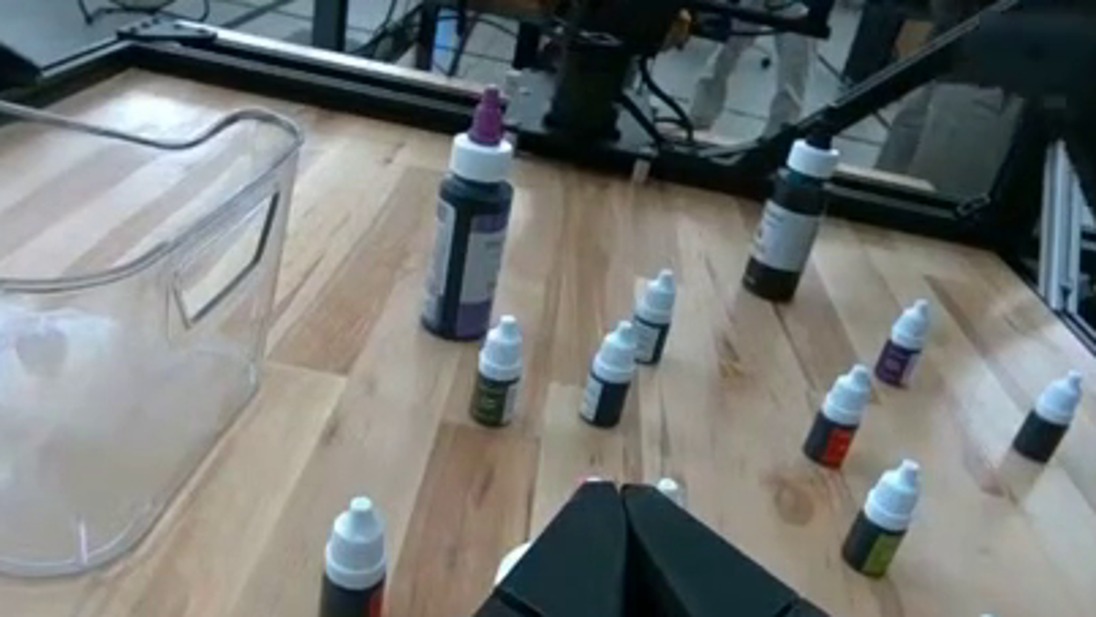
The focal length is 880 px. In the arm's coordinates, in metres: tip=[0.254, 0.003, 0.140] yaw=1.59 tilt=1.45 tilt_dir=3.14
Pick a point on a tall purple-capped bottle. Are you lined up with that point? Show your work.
Tall purple-capped bottle: at (471, 224)
Going straight down, the gripper lands: below the picture
Gap right in the picture ~ -0.038 m
Gap up in the picture ~ 0.301 m
Picture right, in the arm's axes = (cos(yaw), sin(yaw)) = (cos(1.59), sin(1.59)) = (-0.019, 1.000)
Picture up, in the arm's axes = (-sin(yaw), cos(yaw)) = (-1.000, -0.019)
Move = gap right * picture right + gap up * picture up = -0.038 * (-0.019, 1.000) + 0.301 * (-1.000, -0.019) = (-0.300, -0.044) m
New position = tip + move = (0.254, 0.003) + (-0.300, -0.044) = (-0.046, -0.041) m
Length of the move = sqrt((-0.300)**2 + (-0.044)**2) = 0.303 m
Lined up (within 0.02 m)? 0.303 >= 0.02, so no
